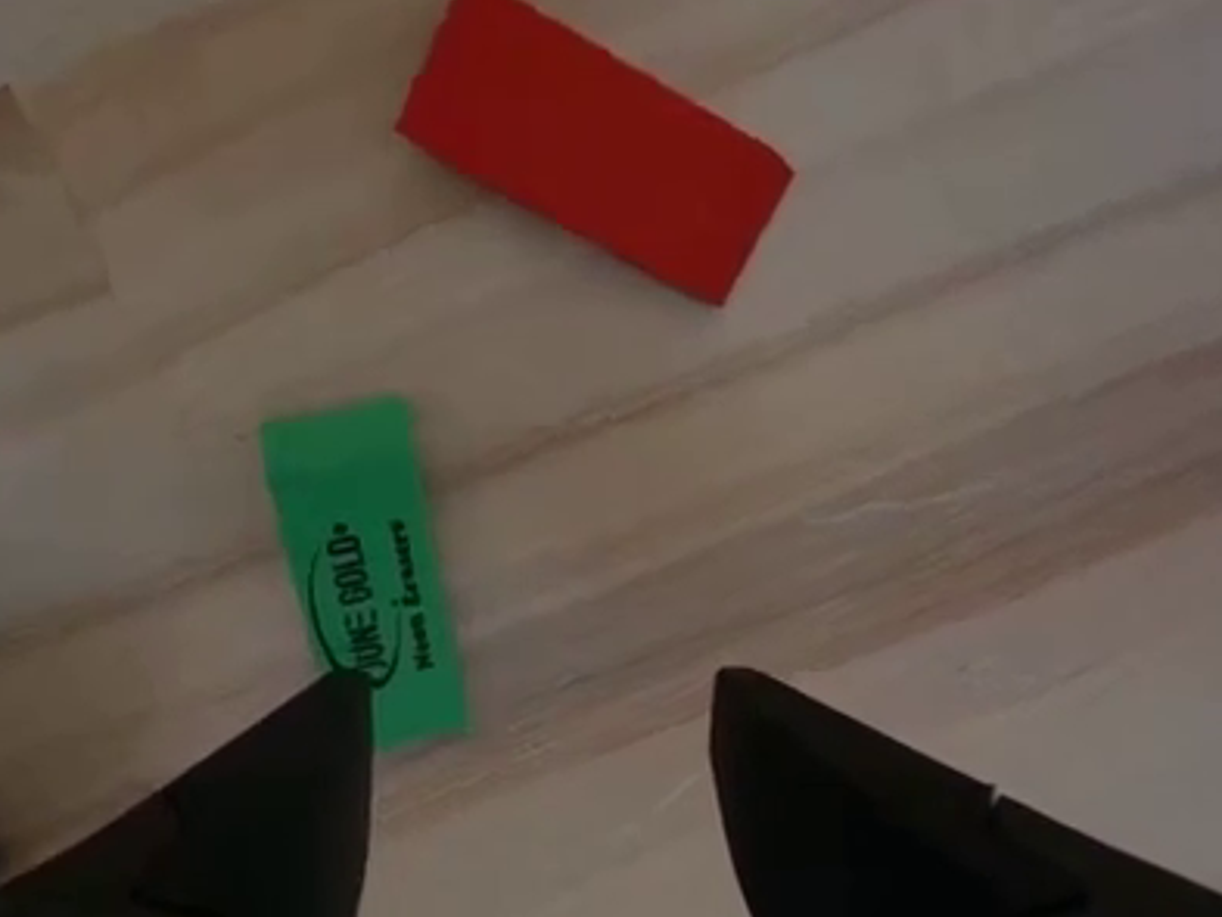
Which side, left or right, should the arm veer to deliberately nudge the green eraser seen at (343, 467)? Answer in JSON. -> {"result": "left"}
On a mirror-reversed display of this view, which side of the red eraser seen at (551, 119) would the green eraser seen at (343, 467) show up on, left or right? Answer in JSON. -> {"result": "right"}
